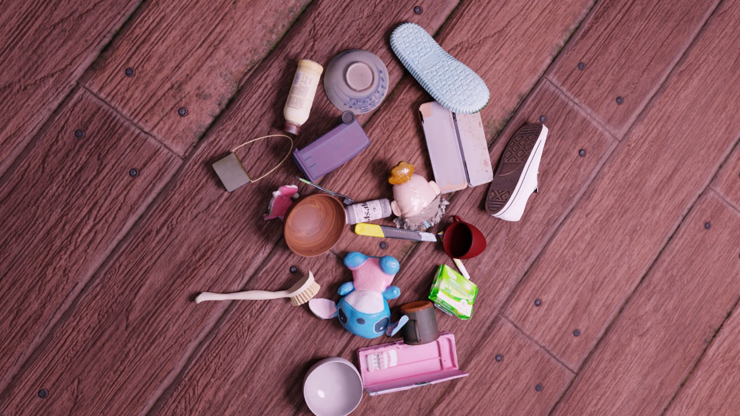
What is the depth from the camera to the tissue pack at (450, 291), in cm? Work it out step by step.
Edge pixels: (431, 283), (474, 300)
True size parallel to the image plane ≈ 10.7 cm
Size in pixels = √((474 − 431)² + (300 − 283)²) = 46 px
Focal length ≈ 530 px
Depth = focal length × true size ÷ size in pixels = 530 × 10.7 ÷ 46 = 123.3 cm
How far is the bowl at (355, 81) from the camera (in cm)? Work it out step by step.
Edge pixels: (356, 49), (356, 114)
True size parallel to the image plane ≈ 14.7 cm
Size in pixels = 114 − 49 = 65 px
Depth = focal length × true size ÷ size in pixels = 530 × 14.7 ÷ 65 = 119.9 cm
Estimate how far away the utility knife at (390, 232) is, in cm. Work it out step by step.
Edge pixels: (354, 228), (436, 237)
True size parallel to the image plane ≈ 19.1 cm
Size in pixels = √((436 − 354)² + (237 − 228)²) = 82 px
Depth = focal length × true size ÷ size in pixels = 530 × 19.1 ÷ 82 = 123.5 cm
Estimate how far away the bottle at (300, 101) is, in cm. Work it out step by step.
Edge pixels: (312, 60), (289, 133)
True size parallel to the image plane ≈ 16.8 cm
Size in pixels = √((312 − 289)² + (133 − 60)²) = 77 px
Depth = focal length × true size ÷ size in pixels = 530 × 16.8 ÷ 77 = 115.6 cm
